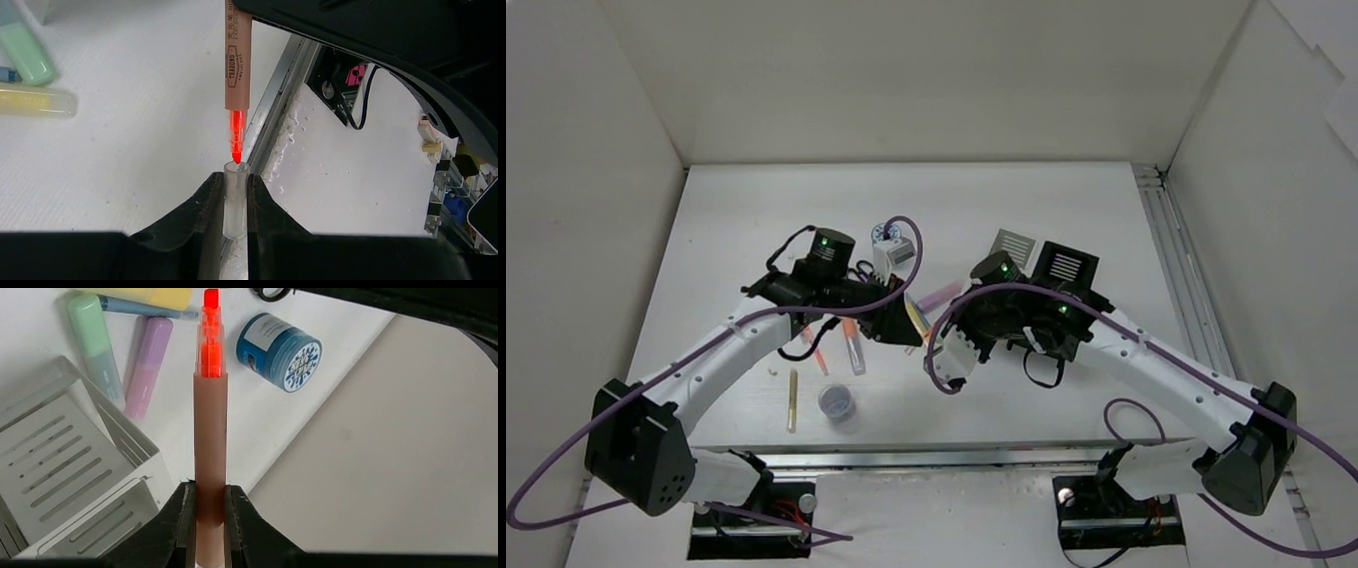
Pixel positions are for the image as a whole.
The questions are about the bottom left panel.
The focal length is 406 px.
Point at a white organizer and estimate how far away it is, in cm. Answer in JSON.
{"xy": [49, 461], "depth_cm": 26.0}
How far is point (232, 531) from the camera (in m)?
0.096
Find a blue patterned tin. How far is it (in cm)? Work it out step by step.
Position in the image: (278, 353)
Opposite edges: (241, 331), (313, 372)
Size in pixels = √((313 − 241)² + (372 − 331)²) = 83 px
Real size ≈ 9.1 cm
Depth = focal length × real size / size in pixels = 406 × 9.1 / 83 = 44.5 cm
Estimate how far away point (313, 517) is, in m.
0.656
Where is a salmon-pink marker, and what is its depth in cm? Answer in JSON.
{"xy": [210, 448], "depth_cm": 13.3}
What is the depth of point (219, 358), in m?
0.123
